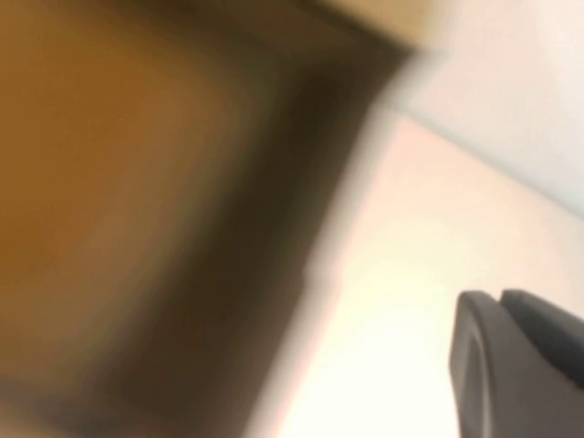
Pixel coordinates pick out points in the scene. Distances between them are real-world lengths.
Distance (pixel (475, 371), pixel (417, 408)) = 460 mm
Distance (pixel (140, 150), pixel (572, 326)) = 323 mm
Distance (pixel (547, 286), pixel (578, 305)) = 47 mm
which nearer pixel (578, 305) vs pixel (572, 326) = Pixel (572, 326)
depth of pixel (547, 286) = 688 mm
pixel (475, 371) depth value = 101 mm
